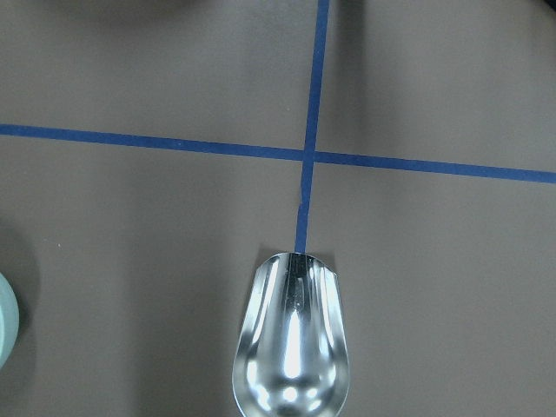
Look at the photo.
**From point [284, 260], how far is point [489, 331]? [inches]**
8.0 inches

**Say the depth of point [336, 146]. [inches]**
14.5 inches

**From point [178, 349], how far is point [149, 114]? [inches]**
8.6 inches

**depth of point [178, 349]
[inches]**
14.6 inches

